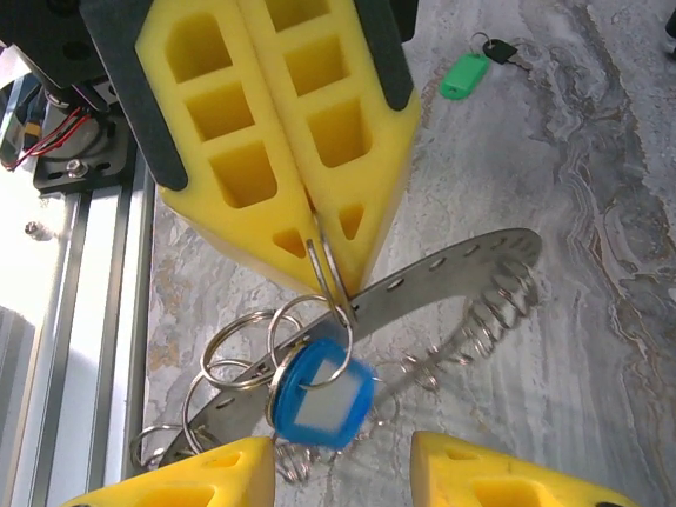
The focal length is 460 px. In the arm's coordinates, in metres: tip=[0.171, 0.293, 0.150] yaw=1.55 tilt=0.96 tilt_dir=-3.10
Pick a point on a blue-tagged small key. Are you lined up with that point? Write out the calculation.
Blue-tagged small key: pixel (322, 398)
Spot straight below the gripper: (368, 503)
Gap right in the picture ≈ -0.005 m
Gap up in the picture ≈ 0.014 m
Picture right, in the arm's axes = (cos(yaw), sin(yaw)) = (cos(1.55), sin(1.55)) = (0.021, 1.000)
Picture up, in the arm's axes = (-sin(yaw), cos(yaw)) = (-1.000, 0.021)
Move = gap right * picture right + gap up * picture up = -0.005 * (0.021, 1.000) + 0.014 * (-1.000, 0.021) = (-0.014, -0.005) m
New position = tip + move = (0.171, 0.293) + (-0.014, -0.005) = (0.157, 0.288) m
Distance to move = sqrt((-0.014)^2 + (-0.005)^2) = 0.015 m
Lined up (within 0.02 m)? 0.015 < 0.02, so yes
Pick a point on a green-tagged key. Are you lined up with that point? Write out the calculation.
Green-tagged key: pixel (466, 77)
Spot straight below the gripper: (368, 503)
Gap right in the picture ≈ 0.081 m
Gap up in the picture ≈ 0.270 m
Picture right, in the arm's axes = (cos(yaw), sin(yaw)) = (cos(1.55), sin(1.55)) = (0.021, 1.000)
Picture up, in the arm's axes = (-sin(yaw), cos(yaw)) = (-1.000, 0.021)
Move = gap right * picture right + gap up * picture up = 0.081 * (0.021, 1.000) + 0.270 * (-1.000, 0.021) = (-0.268, 0.087) m
New position = tip + move = (0.171, 0.293) + (-0.268, 0.087) = (-0.097, 0.380) m
Distance to move = sqrt((-0.268)^2 + 0.087^2) = 0.282 m
Lined up (within 0.02 m)? 0.282 >= 0.02, so no
